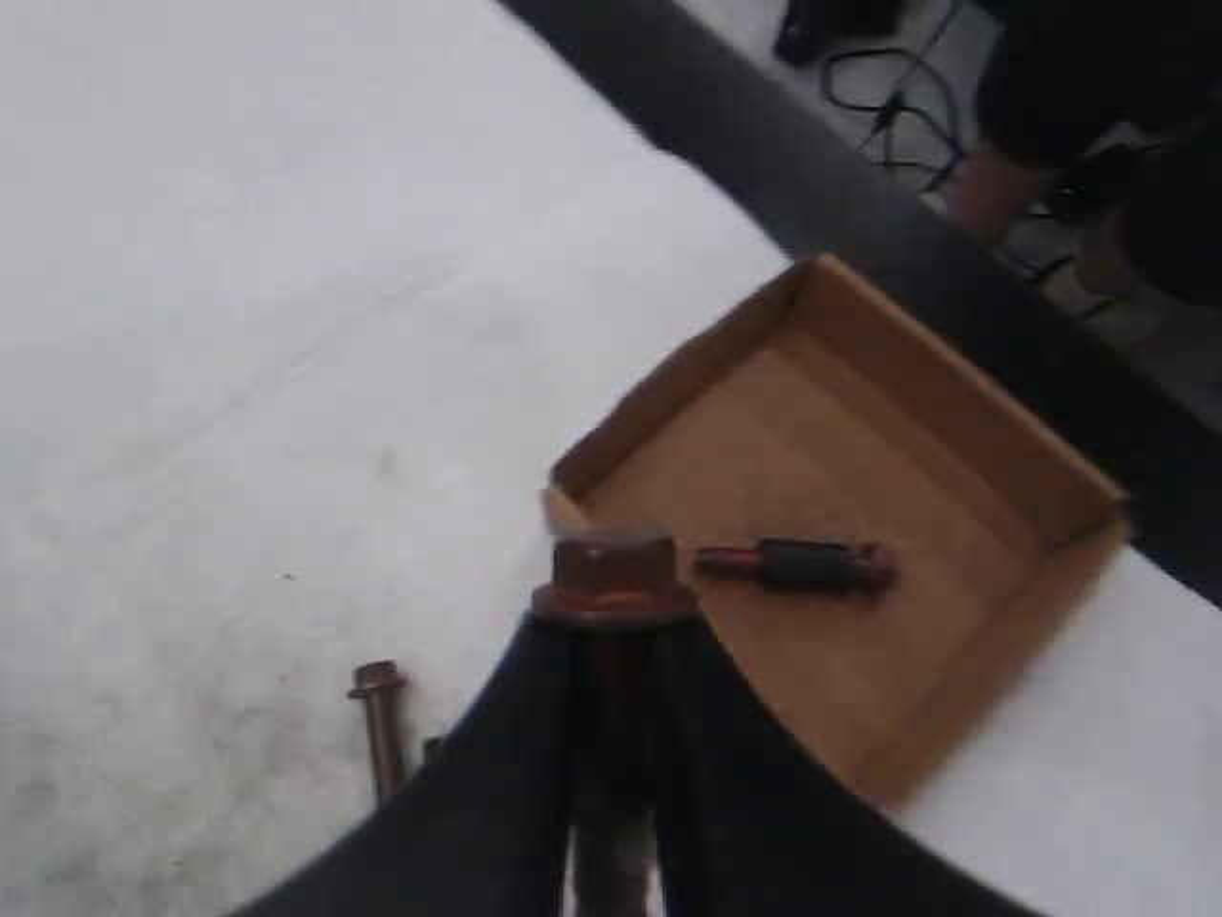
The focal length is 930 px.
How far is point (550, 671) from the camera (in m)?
0.097
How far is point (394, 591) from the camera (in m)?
0.348
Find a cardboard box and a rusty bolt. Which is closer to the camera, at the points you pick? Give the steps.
Cardboard box: pixel (816, 415), depth ≈ 39.2 cm
Rusty bolt: pixel (379, 682), depth ≈ 32.0 cm
Comparison: 32.0 < 39.2
Answer: rusty bolt
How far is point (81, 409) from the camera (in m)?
0.364
